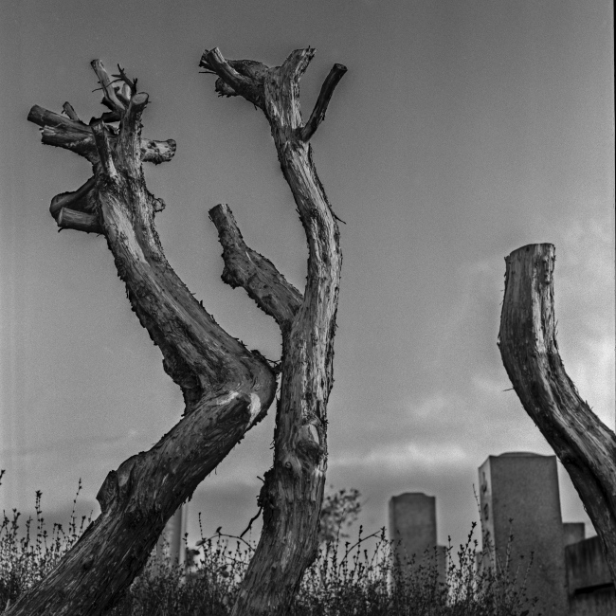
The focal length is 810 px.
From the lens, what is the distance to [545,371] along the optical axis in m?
4.95

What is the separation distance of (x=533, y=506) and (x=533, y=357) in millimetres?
3614

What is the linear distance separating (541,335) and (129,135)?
341 centimetres

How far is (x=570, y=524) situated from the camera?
9.75 meters

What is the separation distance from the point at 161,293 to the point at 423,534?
548 cm

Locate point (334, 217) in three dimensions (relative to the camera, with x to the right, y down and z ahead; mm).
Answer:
(193, -670, 6031)

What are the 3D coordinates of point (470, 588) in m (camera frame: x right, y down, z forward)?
(1.22, 2.11, 6.12)

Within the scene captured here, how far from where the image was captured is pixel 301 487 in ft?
15.8

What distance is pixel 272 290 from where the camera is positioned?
230 inches

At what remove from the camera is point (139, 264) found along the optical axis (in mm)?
5680

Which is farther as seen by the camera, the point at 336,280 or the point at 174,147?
the point at 174,147

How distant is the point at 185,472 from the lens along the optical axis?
481 cm

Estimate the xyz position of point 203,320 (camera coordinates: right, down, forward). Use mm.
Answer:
(-712, 87, 5535)

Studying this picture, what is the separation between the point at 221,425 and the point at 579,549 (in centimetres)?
458

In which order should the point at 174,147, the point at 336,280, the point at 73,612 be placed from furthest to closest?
the point at 174,147
the point at 336,280
the point at 73,612

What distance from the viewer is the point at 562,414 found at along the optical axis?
4.88 meters

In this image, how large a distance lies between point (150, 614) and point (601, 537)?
10.6ft

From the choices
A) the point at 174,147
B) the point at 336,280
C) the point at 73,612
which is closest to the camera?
the point at 73,612

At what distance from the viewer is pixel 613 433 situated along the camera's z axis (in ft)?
15.8

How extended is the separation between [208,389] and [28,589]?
1550 mm

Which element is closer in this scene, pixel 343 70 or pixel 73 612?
pixel 73 612

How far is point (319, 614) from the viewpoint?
5.92 metres

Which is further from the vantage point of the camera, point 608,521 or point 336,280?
point 336,280
